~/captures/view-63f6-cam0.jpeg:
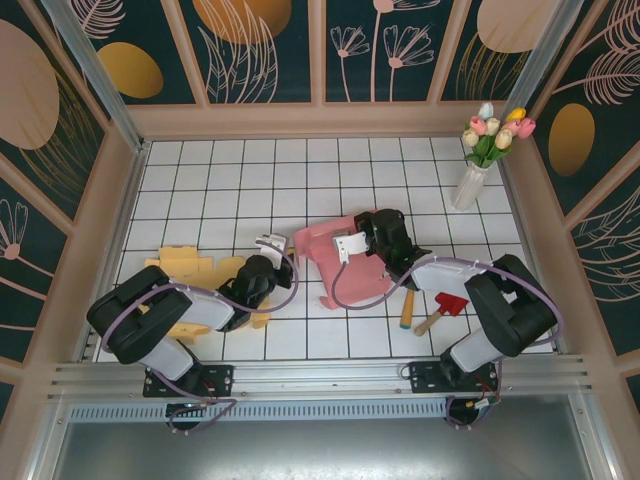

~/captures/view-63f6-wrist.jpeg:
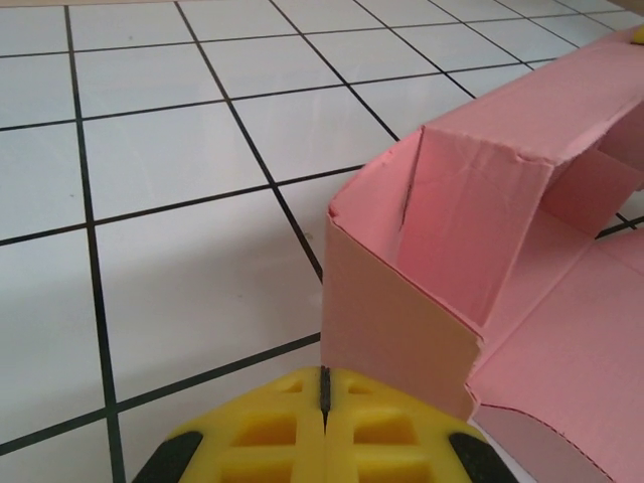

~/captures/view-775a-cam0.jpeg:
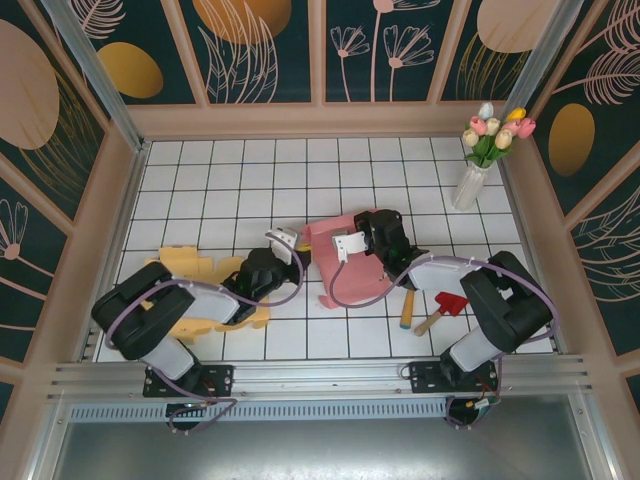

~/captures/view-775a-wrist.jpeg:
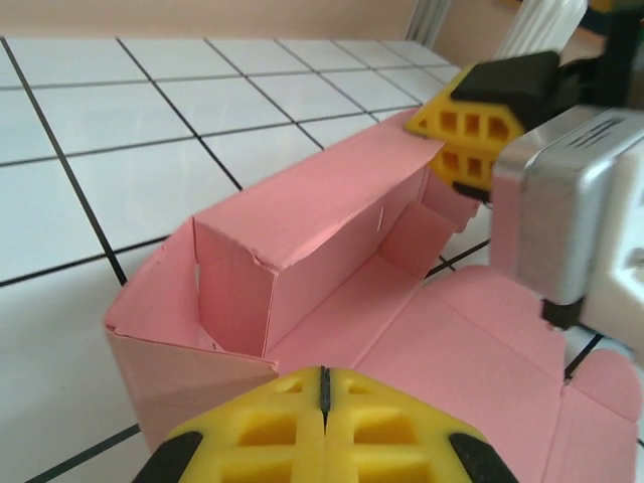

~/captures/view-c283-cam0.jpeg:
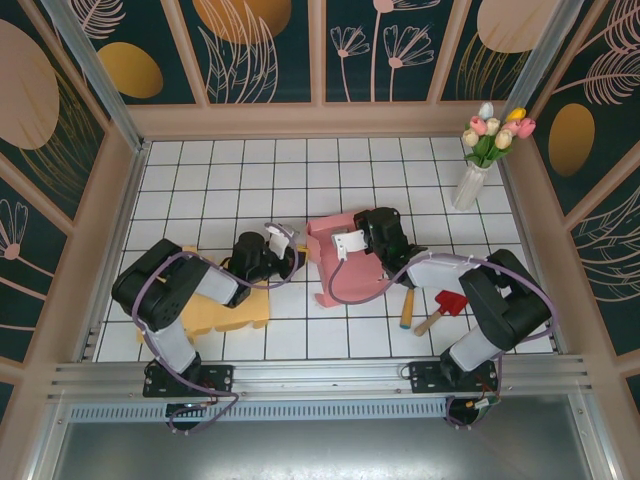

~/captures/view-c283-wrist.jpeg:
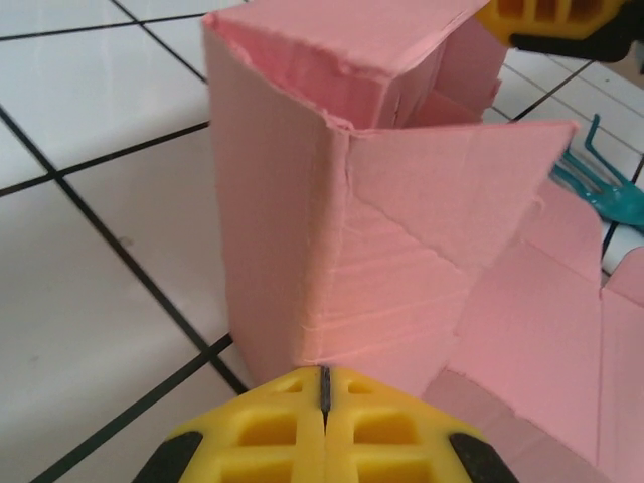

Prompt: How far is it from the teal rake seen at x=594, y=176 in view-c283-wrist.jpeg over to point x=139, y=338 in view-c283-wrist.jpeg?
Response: ~31.1 cm

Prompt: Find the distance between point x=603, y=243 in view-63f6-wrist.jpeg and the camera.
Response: ~23.2 cm

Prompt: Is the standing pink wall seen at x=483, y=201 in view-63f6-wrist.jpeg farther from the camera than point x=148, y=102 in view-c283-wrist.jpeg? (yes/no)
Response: No

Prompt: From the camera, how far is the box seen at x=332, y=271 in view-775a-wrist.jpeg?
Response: ~23.3 cm

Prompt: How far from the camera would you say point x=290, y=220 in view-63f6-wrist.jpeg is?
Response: ~21.9 cm

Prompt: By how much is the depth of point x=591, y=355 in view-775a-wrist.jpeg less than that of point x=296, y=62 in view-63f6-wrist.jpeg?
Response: 8.7 cm

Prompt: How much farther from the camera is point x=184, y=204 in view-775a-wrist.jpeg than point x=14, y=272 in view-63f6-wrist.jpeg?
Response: 8.8 cm

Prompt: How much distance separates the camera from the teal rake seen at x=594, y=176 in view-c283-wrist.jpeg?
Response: ~28.5 cm

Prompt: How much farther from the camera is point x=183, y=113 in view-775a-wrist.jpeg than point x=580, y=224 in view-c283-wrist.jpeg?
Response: 10.1 cm

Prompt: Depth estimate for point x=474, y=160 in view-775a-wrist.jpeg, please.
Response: ~18.0 cm

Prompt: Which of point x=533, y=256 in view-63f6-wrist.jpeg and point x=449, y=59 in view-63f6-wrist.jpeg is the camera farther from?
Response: Point x=449, y=59 in view-63f6-wrist.jpeg

